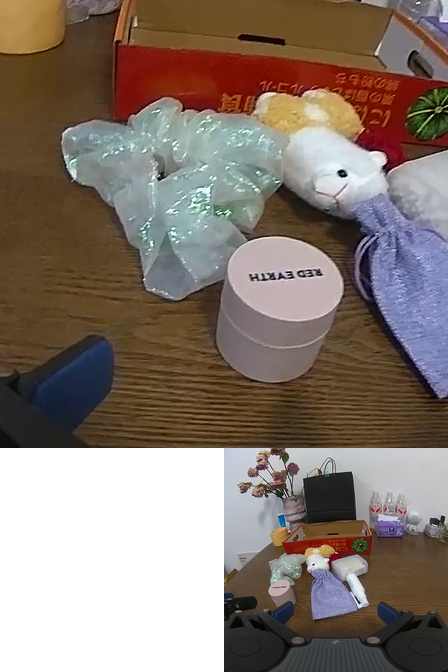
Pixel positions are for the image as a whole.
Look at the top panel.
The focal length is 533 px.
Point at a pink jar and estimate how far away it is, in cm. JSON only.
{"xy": [278, 319], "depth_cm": 22.9}
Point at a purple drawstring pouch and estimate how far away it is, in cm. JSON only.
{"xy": [424, 301], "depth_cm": 31.5}
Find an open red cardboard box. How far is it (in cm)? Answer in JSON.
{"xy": [175, 73], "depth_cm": 40.8}
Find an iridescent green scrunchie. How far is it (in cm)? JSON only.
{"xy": [182, 180], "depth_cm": 30.1}
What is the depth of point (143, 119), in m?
0.338
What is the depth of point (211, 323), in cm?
28.3
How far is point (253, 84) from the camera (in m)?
0.428
